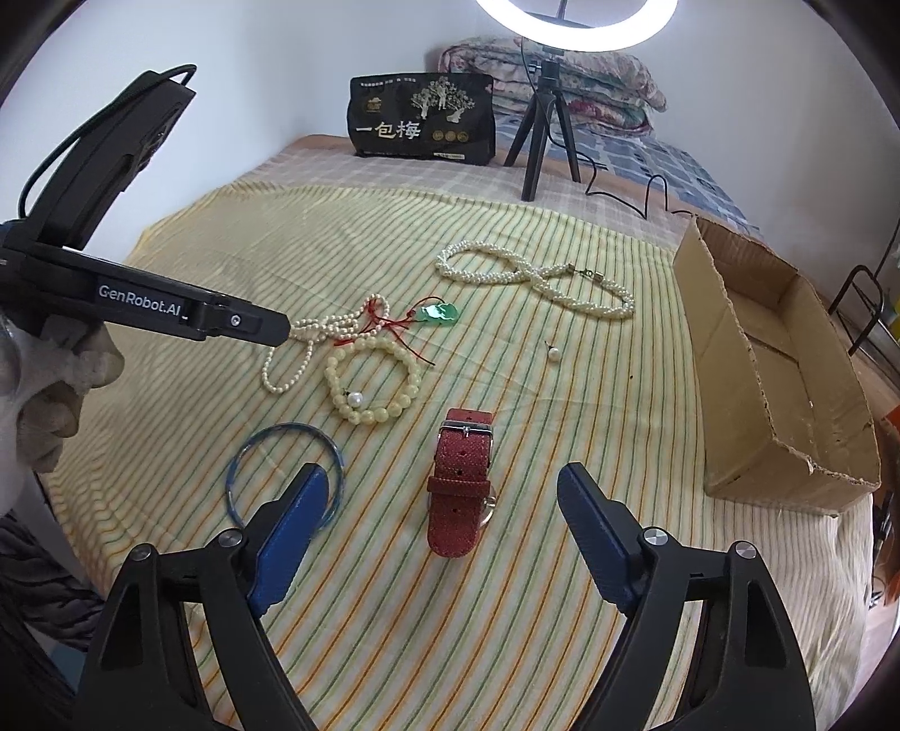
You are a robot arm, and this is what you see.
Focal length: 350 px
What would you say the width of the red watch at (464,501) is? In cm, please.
2.1 cm
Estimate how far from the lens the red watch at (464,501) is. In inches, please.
4.4 in
